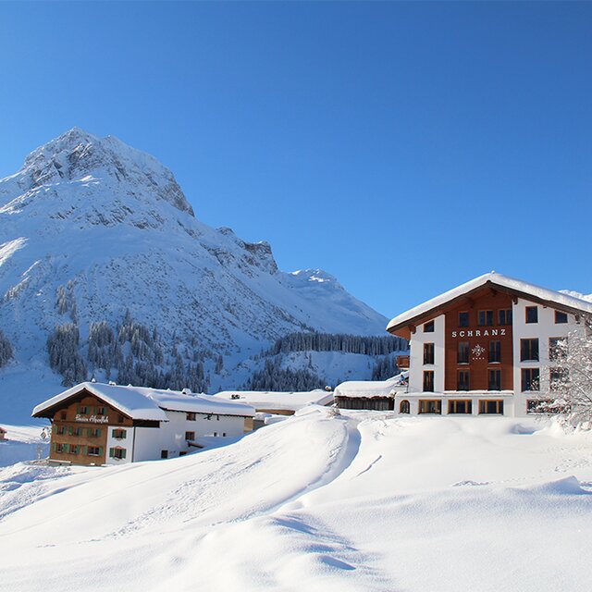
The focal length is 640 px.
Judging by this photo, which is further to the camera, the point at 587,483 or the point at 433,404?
the point at 433,404

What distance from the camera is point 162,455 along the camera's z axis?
48344 mm

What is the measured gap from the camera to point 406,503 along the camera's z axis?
44.0 feet

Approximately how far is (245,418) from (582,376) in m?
37.6

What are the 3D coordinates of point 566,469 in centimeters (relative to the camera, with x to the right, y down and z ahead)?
(972, 623, 2281)

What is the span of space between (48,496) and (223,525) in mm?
23554

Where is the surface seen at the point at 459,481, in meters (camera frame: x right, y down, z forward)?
(5.45, 6.19, 21.22)

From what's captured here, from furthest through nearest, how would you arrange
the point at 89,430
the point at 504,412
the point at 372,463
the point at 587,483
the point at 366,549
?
the point at 89,430 > the point at 504,412 > the point at 372,463 > the point at 587,483 > the point at 366,549

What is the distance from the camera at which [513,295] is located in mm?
42156

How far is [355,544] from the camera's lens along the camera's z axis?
38.5 feet

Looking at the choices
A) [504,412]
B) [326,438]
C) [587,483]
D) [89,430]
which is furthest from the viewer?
[89,430]

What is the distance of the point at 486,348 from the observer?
4297cm

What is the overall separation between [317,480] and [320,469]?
6.24ft

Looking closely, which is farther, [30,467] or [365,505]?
[30,467]

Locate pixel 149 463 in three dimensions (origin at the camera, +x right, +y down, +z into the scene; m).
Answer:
(-9.34, 10.69, 40.47)

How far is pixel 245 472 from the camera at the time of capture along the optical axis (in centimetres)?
2933

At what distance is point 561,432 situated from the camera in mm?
30578

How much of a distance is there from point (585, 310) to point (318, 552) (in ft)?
109

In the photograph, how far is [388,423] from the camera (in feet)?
122

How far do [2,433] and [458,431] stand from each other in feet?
181

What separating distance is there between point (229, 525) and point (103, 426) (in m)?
37.6

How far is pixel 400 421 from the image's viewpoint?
37062 millimetres
